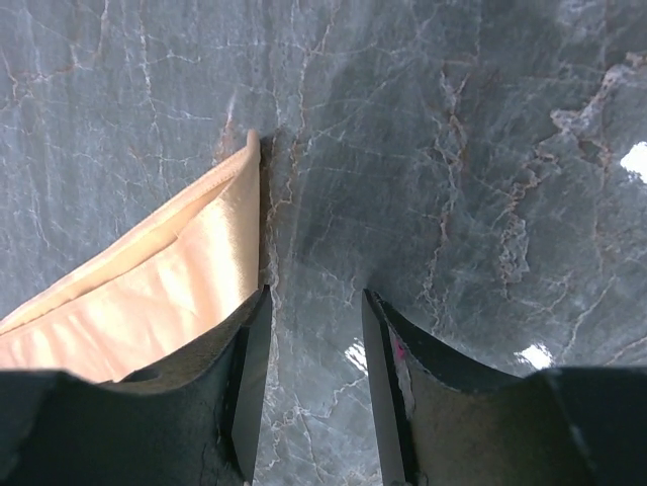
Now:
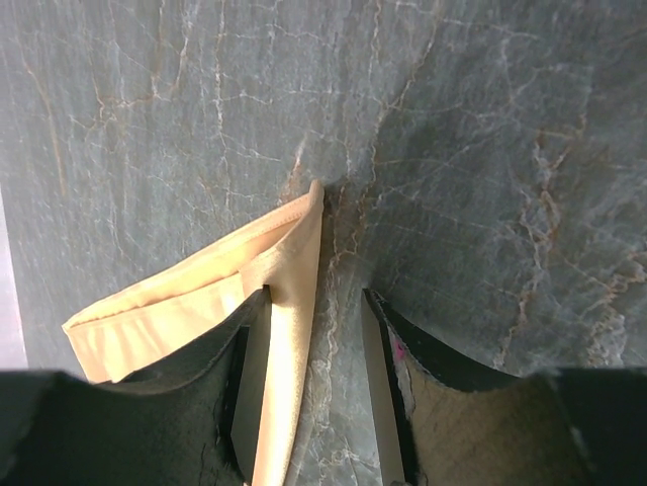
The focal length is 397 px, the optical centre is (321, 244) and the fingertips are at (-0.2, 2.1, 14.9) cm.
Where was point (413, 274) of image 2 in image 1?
[346, 214]
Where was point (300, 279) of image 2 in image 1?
[243, 236]
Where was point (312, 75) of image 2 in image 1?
[238, 29]
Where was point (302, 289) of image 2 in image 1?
[246, 245]
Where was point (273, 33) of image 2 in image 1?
out of view
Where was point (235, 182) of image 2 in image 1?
[167, 148]
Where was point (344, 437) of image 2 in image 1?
[294, 394]
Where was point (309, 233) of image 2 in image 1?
[249, 186]
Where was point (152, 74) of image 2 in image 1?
[71, 42]
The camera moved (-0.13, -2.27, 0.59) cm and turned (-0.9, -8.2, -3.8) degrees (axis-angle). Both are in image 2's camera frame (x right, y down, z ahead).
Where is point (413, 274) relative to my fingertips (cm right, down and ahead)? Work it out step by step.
Same point in image 1: (346, 214)
Lens distortion: small
Corrected for the turn = (346, 214) rotated by (0.9, 8.2, 3.8) degrees = (406, 211)
Shift in y = 211 - 274 = -63 px
Pixels from centre = 211 - 244 = -33 px
Depth = (focal length × move down - pixels from centre × move ahead) / shift = (397 × (-2.27) - (-33) × 0.59) / (-63) = (-901.19 - (-19.47)) / (-63) = -881.72 / (-63) = 14.0 cm
Right of the camera = (x - centre x) × depth / focal length = (413 - 321) × 14.0 / 397 = 3.2 cm
Down from the camera = (y - centre y) × depth / focal length = (274 - 244) × 14.0 / 397 = 1.1 cm
Offset = (right, down, depth) - fingertips = (3.2, 1.1, 14.0) - (-0.2, 2.1, 14.9) = (3.4, -1.0, -0.9) cm
Between the fingers? maybe
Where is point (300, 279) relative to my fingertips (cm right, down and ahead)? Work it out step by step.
Same point in image 1: (243, 236)
Lens distortion: small
Corrected for the turn = (243, 236) rotated by (0.9, 8.2, 3.8) degrees = (302, 227)
Shift in y = 227 - 279 = -52 px
Pixels from centre = 227 - 244 = -17 px
Depth = (focal length × move down - pixels from centre × move ahead) / shift = (397 × (-2.27) - (-17) × 0.59) / (-52) = (-901.19 - (-10.03)) / (-52) = -891.16 / (-52) = 17.1 cm
Right of the camera = (x - centre x) × depth / focal length = (300 - 321) × 17.1 / 397 = -0.9 cm
Down from the camera = (y - centre y) × depth / focal length = (279 - 244) × 17.1 / 397 = 1.5 cm
Offset = (right, down, depth) - fingertips = (-0.9, 1.5, 17.1) - (-0.2, 2.1, 14.9) = (-0.7, -0.6, 2.2) cm
Between the fingers? no
